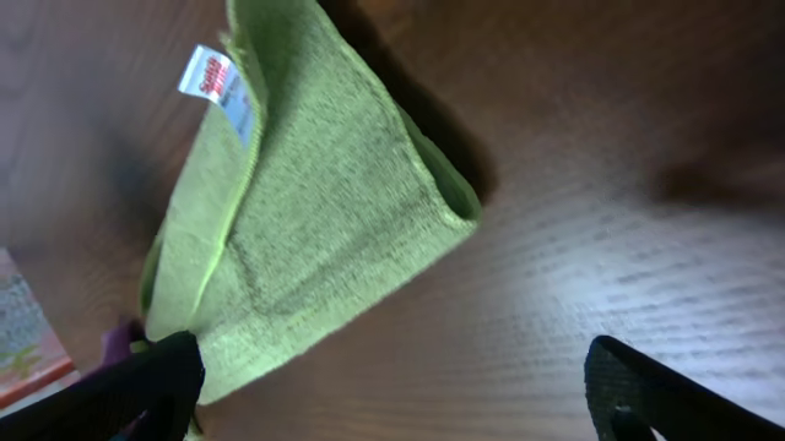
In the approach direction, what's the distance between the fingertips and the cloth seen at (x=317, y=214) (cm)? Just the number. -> 9.6
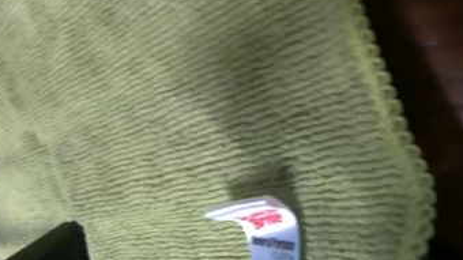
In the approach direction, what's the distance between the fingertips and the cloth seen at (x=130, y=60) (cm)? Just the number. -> 5.0
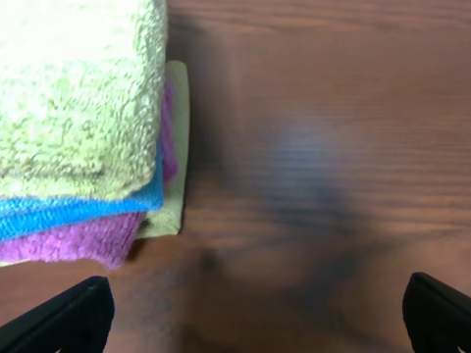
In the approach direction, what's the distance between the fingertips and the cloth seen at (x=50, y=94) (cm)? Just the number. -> 2.3
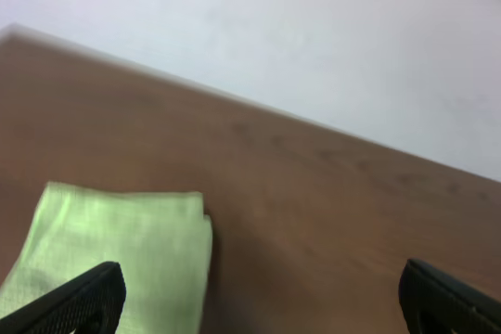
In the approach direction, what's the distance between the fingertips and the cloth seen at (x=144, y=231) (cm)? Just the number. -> 18.2
